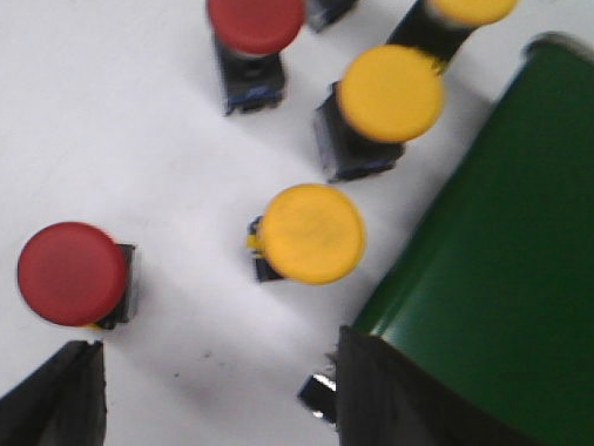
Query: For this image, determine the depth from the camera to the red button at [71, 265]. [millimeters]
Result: 205 millimeters
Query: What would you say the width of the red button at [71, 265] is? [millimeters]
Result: 38 millimeters
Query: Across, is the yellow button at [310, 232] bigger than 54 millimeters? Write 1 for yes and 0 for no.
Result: 0
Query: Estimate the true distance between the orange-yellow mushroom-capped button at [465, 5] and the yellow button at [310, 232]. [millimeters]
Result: 110 millimeters
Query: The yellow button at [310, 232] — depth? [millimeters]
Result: 211 millimeters
